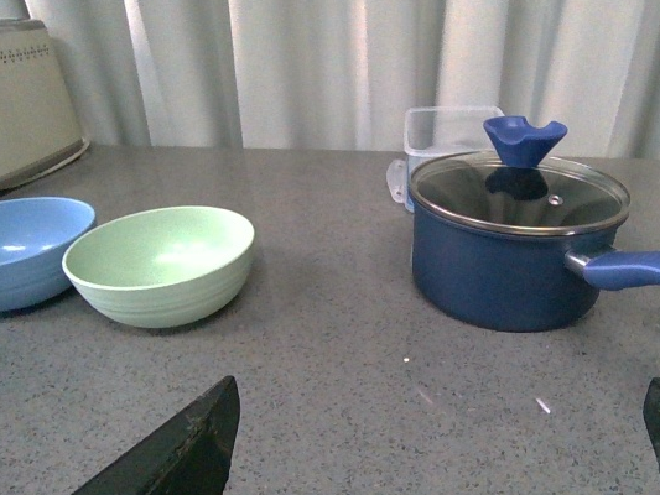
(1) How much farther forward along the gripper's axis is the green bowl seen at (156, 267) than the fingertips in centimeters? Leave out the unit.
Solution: 30.0
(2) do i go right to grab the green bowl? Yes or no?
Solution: No
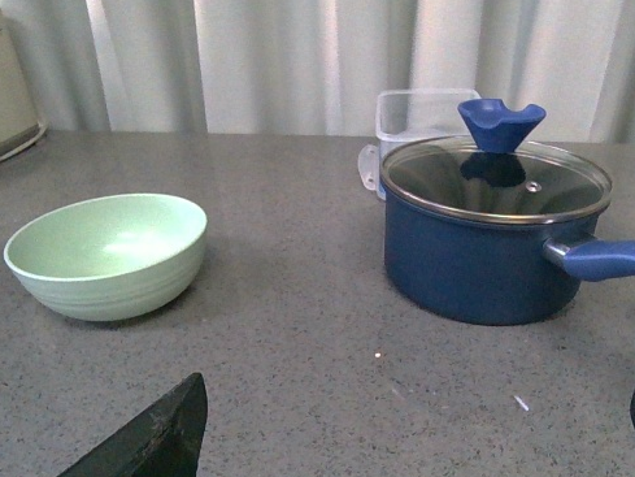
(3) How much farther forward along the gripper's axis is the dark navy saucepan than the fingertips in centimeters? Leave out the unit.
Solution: 22.4
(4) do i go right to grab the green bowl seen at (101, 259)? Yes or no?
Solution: No
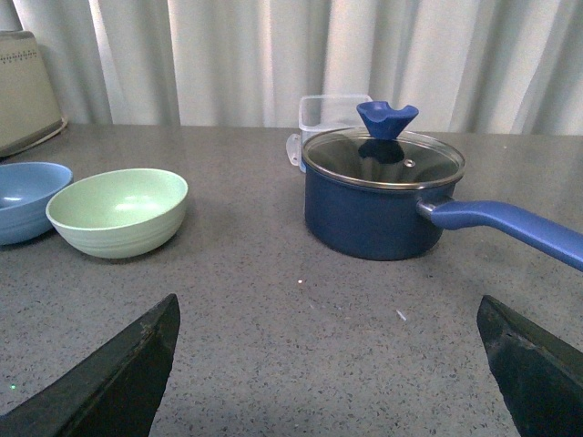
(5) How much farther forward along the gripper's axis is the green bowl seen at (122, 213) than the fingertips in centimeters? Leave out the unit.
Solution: 30.3
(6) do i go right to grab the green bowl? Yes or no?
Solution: No
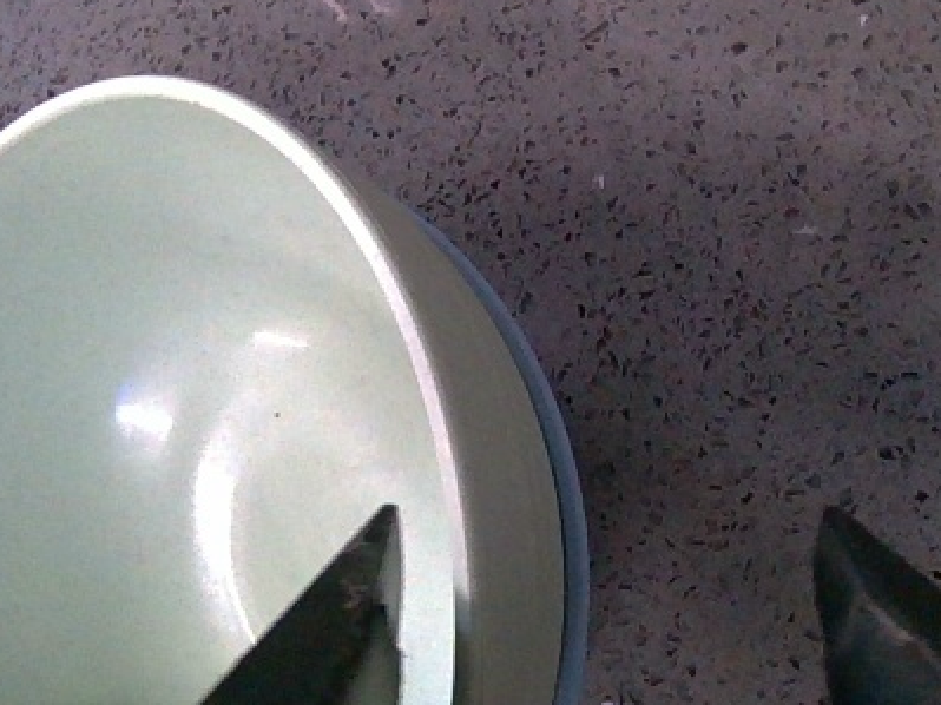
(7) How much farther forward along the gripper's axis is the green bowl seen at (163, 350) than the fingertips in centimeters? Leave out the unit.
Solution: 7.9
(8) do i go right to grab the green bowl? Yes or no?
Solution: No
